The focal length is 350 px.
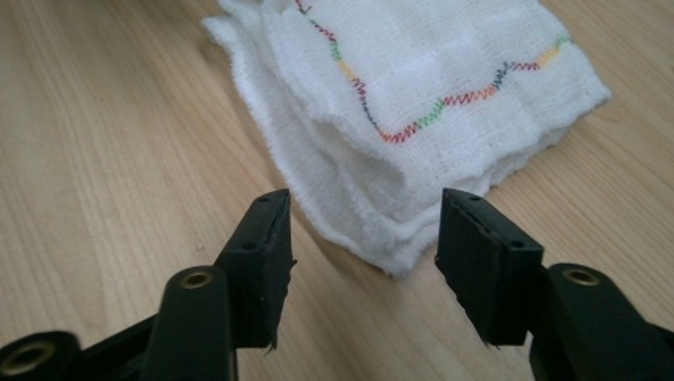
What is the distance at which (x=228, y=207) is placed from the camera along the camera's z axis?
13.3cm

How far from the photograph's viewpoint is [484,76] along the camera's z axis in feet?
0.46

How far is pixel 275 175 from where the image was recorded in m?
0.14

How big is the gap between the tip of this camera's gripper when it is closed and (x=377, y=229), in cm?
1.3

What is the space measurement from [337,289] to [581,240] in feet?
0.34

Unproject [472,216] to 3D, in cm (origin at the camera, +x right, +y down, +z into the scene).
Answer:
(3.2, 0.6, 8.1)

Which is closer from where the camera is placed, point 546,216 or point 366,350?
point 366,350

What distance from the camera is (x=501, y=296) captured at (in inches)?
2.76

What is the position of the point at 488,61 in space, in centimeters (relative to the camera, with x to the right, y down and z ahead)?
(6.3, -5.3, 14.2)

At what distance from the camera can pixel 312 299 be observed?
0.401 feet

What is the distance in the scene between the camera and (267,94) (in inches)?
5.66

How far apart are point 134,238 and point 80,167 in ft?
0.13

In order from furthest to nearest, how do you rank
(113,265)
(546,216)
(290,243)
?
(546,216)
(113,265)
(290,243)

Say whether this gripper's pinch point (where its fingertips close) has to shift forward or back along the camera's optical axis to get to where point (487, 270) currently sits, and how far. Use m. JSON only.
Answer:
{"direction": "back", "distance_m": 0.039}

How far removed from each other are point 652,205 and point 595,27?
112 mm

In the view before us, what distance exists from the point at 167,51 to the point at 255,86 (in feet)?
0.17

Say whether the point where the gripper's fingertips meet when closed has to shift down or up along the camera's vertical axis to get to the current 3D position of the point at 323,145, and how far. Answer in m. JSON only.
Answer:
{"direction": "up", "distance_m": 0.024}

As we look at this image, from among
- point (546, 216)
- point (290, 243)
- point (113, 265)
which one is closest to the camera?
point (290, 243)

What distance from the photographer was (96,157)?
13.6cm

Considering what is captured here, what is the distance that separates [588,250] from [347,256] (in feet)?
0.33

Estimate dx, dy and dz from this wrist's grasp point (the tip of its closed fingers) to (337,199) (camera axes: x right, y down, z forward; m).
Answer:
(-0.008, -0.003, 0.016)

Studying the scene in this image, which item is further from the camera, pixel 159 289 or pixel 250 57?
pixel 250 57

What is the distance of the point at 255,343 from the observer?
0.07m

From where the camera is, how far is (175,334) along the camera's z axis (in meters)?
0.05

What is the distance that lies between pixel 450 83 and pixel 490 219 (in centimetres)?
8.1

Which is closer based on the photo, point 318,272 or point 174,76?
point 318,272

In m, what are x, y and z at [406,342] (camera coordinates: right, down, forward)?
(0.024, 0.053, 0.119)
